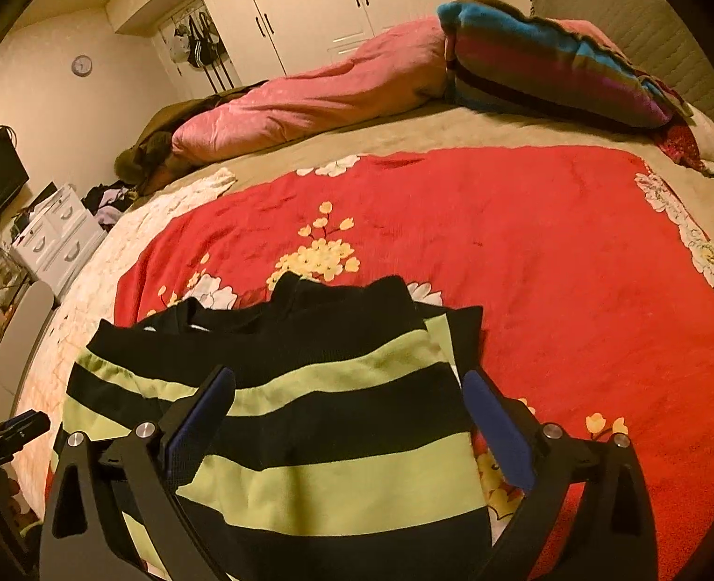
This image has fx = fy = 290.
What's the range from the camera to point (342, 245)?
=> 28.4 centimeters
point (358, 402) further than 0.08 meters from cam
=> Yep
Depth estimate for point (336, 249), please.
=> 28.4 centimeters
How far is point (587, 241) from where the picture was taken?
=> 20.0 centimeters
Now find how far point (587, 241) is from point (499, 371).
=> 16.0 centimeters
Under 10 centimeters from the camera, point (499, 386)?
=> Nope
